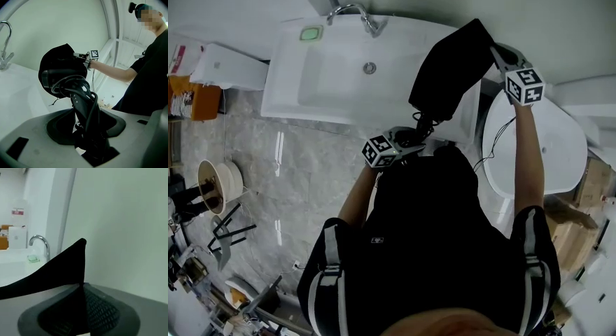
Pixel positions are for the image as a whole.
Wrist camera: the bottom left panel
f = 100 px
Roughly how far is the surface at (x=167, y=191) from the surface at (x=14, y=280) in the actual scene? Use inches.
39.1 inches
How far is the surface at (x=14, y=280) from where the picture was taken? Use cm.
64.8 centimeters
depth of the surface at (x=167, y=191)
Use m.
0.233 meters
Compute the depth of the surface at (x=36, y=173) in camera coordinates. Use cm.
105.7 centimeters
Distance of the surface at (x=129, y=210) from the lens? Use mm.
358 millimeters
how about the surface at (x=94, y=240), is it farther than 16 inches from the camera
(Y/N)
Y
